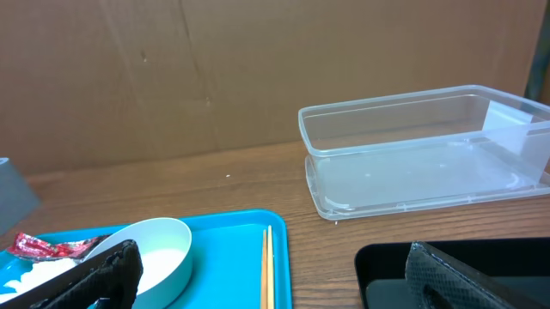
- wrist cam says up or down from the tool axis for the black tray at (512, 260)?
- Down
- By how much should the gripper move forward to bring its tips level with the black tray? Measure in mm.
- 122 millimetres
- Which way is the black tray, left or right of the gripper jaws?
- Right
